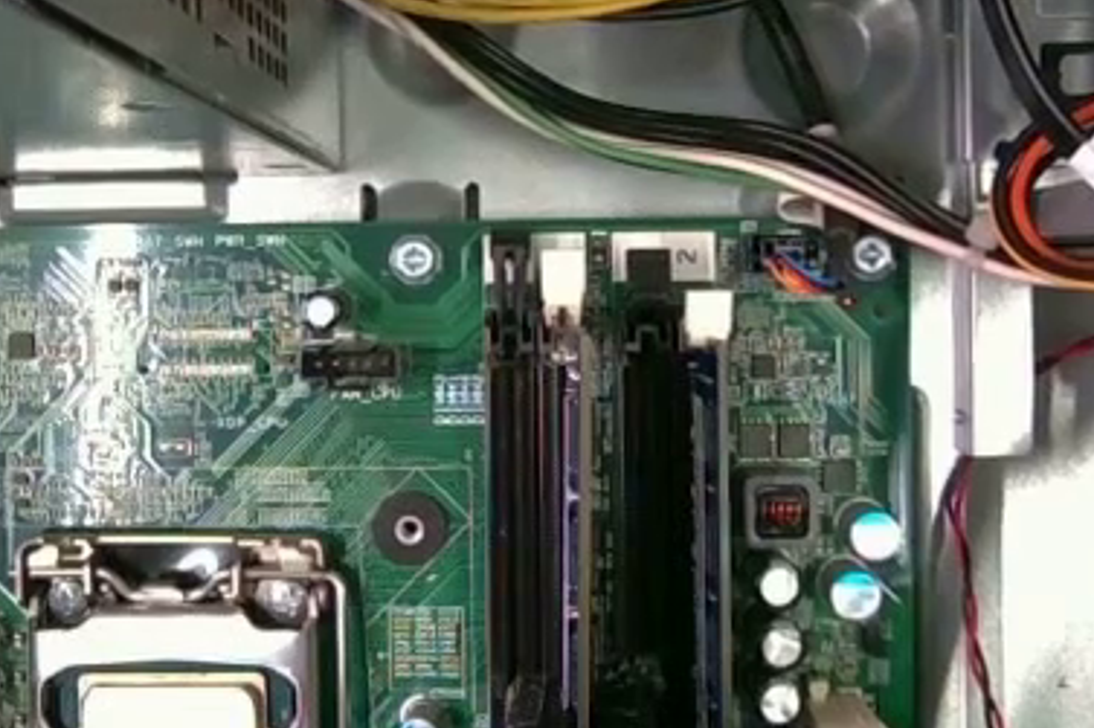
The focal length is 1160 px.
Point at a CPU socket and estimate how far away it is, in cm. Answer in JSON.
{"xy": [190, 654], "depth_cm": 18.1}
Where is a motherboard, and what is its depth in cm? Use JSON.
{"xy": [27, 561], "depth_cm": 18.4}
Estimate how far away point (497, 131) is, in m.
0.19
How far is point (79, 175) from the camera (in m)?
0.19
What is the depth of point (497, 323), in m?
0.18
